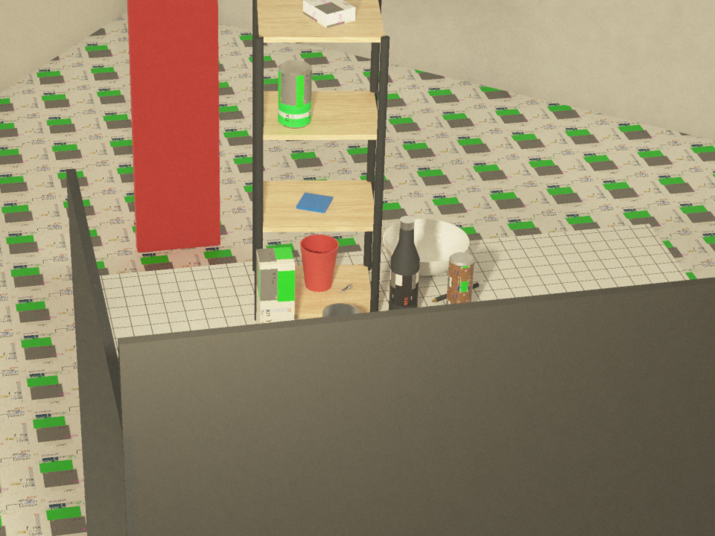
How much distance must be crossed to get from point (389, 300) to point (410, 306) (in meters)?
0.05

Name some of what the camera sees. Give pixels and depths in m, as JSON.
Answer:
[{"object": "tile", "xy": [314, 202], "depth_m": 3.875}, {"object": "bottle", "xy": [404, 269], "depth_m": 3.843}]

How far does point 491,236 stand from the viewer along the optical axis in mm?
6097

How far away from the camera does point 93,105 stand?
22.387ft

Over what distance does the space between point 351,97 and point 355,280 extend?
421 millimetres

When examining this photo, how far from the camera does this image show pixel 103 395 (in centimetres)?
344.9

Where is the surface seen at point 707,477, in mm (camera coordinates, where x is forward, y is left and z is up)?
(3460, -645, -387)

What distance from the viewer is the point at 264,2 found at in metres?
3.72

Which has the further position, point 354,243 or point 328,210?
point 354,243

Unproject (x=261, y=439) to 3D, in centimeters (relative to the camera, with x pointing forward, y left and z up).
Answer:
(317.7, 16.3, -29.1)

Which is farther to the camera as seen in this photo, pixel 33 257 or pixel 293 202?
pixel 33 257

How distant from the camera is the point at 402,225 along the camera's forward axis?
3.81 m

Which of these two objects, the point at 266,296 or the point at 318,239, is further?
the point at 318,239

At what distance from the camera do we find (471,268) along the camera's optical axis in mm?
3877

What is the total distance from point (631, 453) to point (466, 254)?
2.227 ft

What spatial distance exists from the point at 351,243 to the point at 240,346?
297.7 cm

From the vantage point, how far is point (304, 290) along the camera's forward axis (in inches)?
157.00

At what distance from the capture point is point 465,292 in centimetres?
389.9
